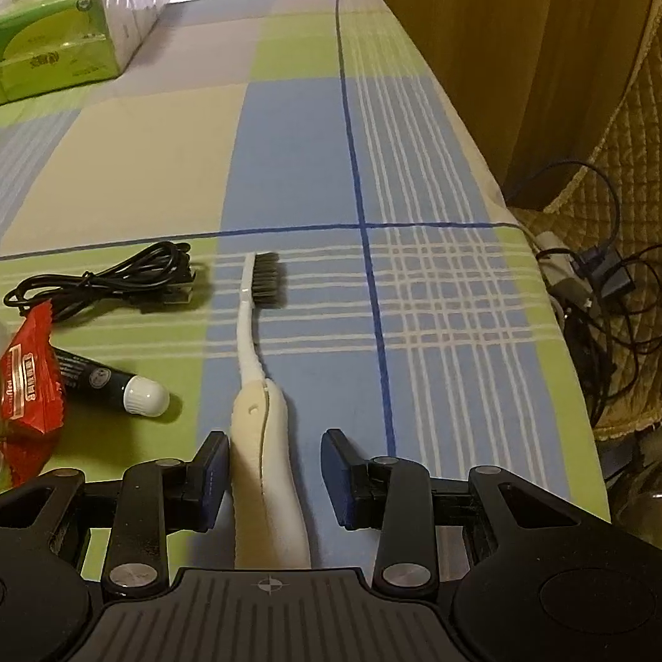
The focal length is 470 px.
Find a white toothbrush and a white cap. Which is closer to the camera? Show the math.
White toothbrush: pixel (272, 540), depth ≈ 12.0 cm
White cap: pixel (147, 397), depth ≈ 17.7 cm
Compare the depths: 12.0 < 17.7
Closer: white toothbrush
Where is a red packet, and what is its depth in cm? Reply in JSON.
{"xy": [29, 369], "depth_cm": 15.3}
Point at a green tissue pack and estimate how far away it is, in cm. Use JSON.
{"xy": [75, 22], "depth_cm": 31.5}
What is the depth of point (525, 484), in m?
0.079
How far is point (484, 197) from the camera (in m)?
0.245
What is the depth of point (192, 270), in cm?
23.0
